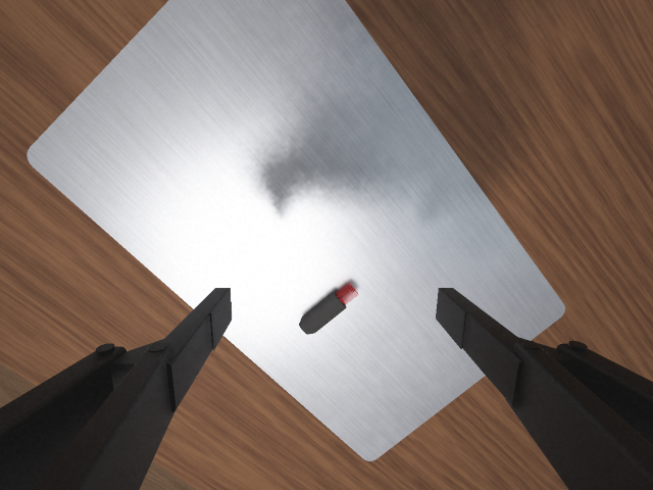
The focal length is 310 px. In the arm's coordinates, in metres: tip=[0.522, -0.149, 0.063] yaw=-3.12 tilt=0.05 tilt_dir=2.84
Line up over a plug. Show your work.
Plug: at (327, 309)
Spot straight below the gripper: (321, 248)
Error right in the picture: about 0.004 m
Error up in the picture: about -0.048 m
Picture right, in the arm's axes = (cos(yaw), sin(yaw)) = (cos(-3.12), sin(-3.12)) = (-1.000, -0.022)
Picture up, in the arm's axes = (-sin(yaw), cos(yaw)) = (0.022, -1.000)
Move = error right * picture right + error up * picture up = 0.004 * (-1.000, -0.022) + (-0.048) * (0.022, -1.000) = (-0.005, 0.048) m
Target = tip + move = (0.522, -0.149) + (-0.005, 0.048) = (0.517, -0.101) m
Distance to move = sqrt((-0.005)^2 + 0.048^2) = 0.048 m
Already lined up (within 0.02 m)? 0.048 >= 0.02, so no
